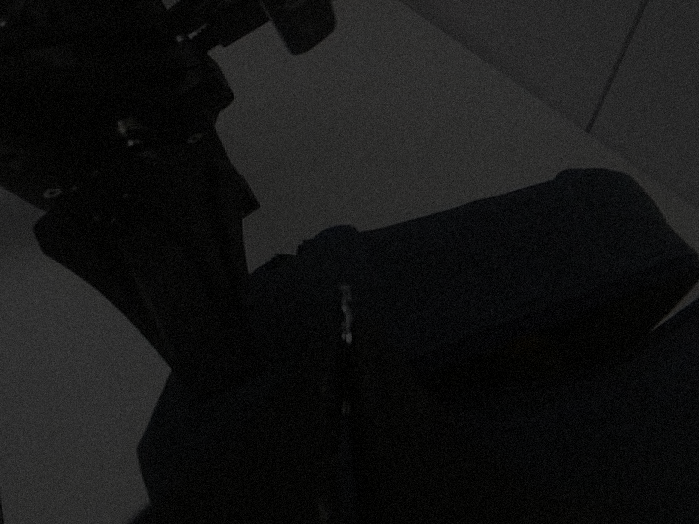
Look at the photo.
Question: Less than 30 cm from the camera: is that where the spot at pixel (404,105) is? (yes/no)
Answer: no

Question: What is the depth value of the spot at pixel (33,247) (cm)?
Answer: About 46.9 cm from the camera.

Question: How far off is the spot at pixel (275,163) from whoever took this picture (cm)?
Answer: Estimated at 55.2 cm.

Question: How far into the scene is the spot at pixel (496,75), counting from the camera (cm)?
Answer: Depth: 67.1 cm.

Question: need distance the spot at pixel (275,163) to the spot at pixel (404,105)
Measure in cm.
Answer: I'd say 17.7 cm.

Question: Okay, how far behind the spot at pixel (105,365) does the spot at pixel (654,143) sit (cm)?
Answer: About 12.2 cm.

